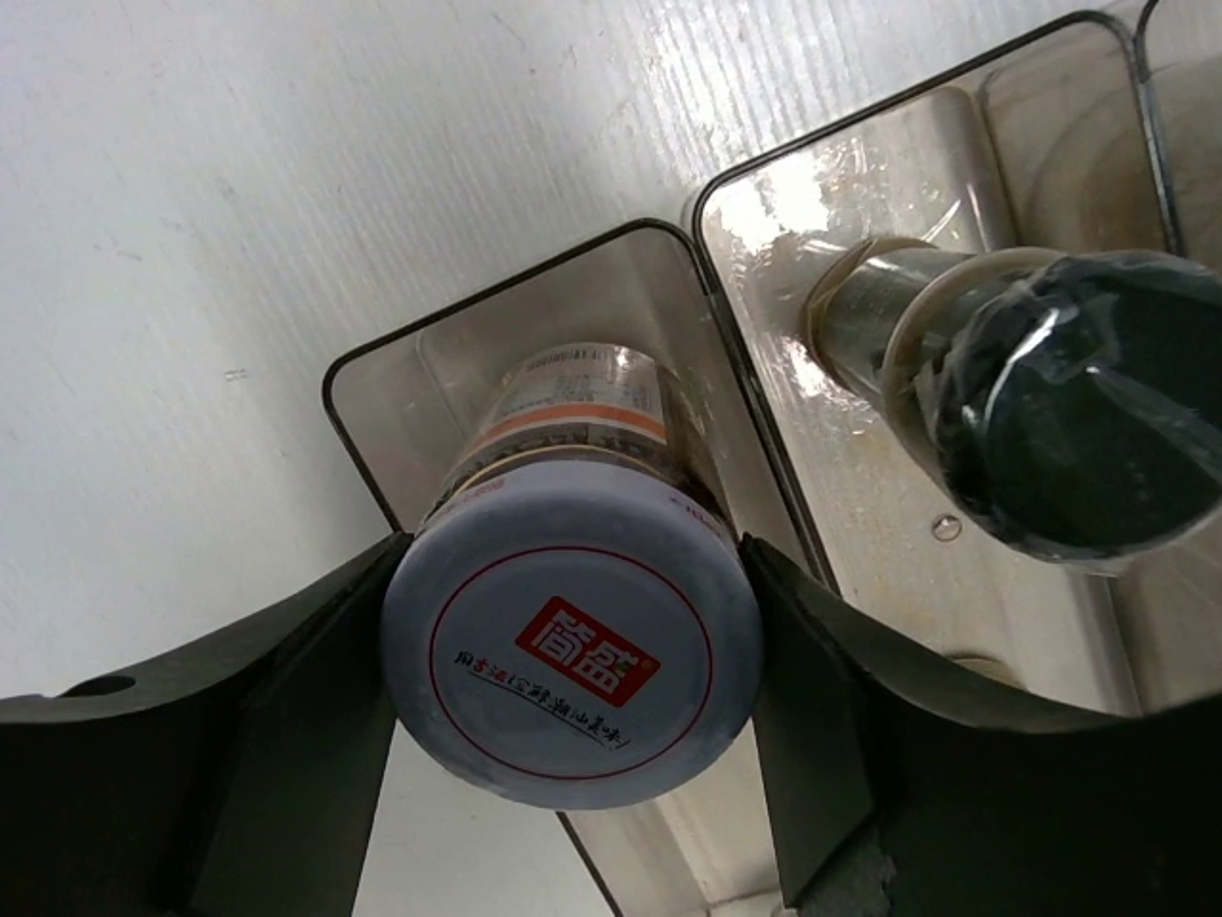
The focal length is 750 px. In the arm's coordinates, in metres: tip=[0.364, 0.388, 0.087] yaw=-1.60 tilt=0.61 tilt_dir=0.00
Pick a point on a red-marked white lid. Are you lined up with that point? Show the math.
Red-marked white lid: at (569, 654)
Where the gripper would land if lowered straight down: (579, 553)
Offset right in the picture ≈ 0.001 m
Offset up in the picture ≈ -0.002 m
Picture right, in the arm's axes = (cos(yaw), sin(yaw)) = (cos(-1.60), sin(-1.60)) = (-0.029, -1.000)
Picture up, in the arm's axes = (-sin(yaw), cos(yaw)) = (1.000, -0.029)
Move = offset right · picture right + offset up · picture up = 0.001 · (-0.029, -1.000) + (-0.002) · (1.000, -0.029) = (-0.002, -0.001) m
New position = tip + move = (0.364, 0.388) + (-0.002, -0.001) = (0.362, 0.387) m
Distance to move = √((-0.002)² + (-0.001)²) = 0.002 m
Lined up (within 0.02 m)? 0.002 < 0.02, so yes
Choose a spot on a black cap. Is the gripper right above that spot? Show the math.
Black cap: at (1079, 402)
Where the gripper would land if lowered straight down: (579, 553)
Offset right in the picture ≈ 0.067 m
Offset up in the picture ≈ 0.040 m
Picture right, in the arm's axes = (cos(yaw), sin(yaw)) = (cos(-1.60), sin(-1.60)) = (-0.029, -1.000)
Picture up, in the arm's axes = (-sin(yaw), cos(yaw)) = (1.000, -0.029)
Move = offset right · picture right + offset up · picture up = 0.067 · (-0.029, -1.000) + 0.040 · (1.000, -0.029) = (0.038, -0.068) m
New position = tip + move = (0.364, 0.388) + (0.038, -0.068) = (0.402, 0.320) m
Distance to move = √(0.038² + (-0.068)²) = 0.078 m
Lined up (within 0.02 m)? 0.078 ≥ 0.02, so no
